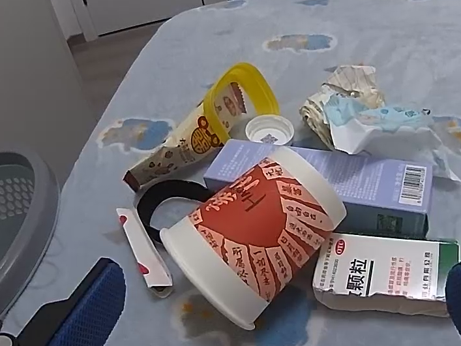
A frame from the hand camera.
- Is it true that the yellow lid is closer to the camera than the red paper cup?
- no
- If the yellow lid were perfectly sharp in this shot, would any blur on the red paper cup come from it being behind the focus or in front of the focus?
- in front of the focus
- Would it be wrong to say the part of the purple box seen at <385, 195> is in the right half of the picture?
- no
